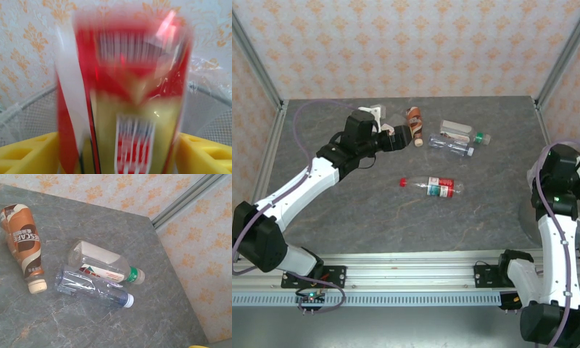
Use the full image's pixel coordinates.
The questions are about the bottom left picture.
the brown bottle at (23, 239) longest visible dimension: 17 centimeters.
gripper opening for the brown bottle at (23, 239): 5 centimeters.
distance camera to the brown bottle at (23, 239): 33 centimeters.
